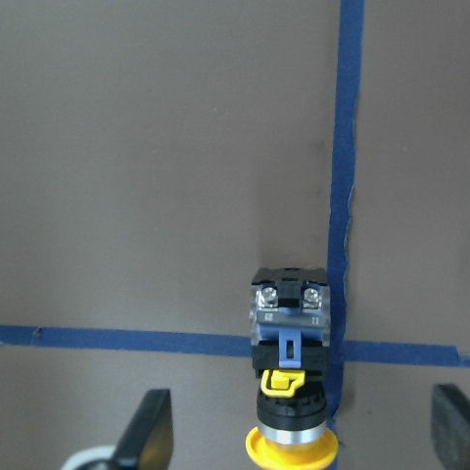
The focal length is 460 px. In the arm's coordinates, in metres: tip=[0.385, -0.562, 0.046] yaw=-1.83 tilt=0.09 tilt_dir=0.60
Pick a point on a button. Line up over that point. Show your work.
Button: at (289, 376)
Where the gripper would land: (299, 390)
Gap right in the image ≈ -0.003 m
Gap up in the image ≈ 0.004 m
Image right, in the arm's axes = (cos(yaw), sin(yaw)) = (cos(-1.83), sin(-1.83)) = (-0.256, -0.967)
Image up, in the arm's axes = (-sin(yaw), cos(yaw)) = (0.967, -0.256)
Move = gap right × image right + gap up × image up = -0.003 × (-0.256, -0.967) + 0.004 × (0.967, -0.256) = (0.005, 0.002) m
Target = tip + move = (0.385, -0.562) + (0.005, 0.002) = (0.390, -0.560) m
Distance to move = √(0.005² + 0.002²) = 0.005 m
Lined up before the move (within 0.02 m)? 0.005 < 0.02, so yes
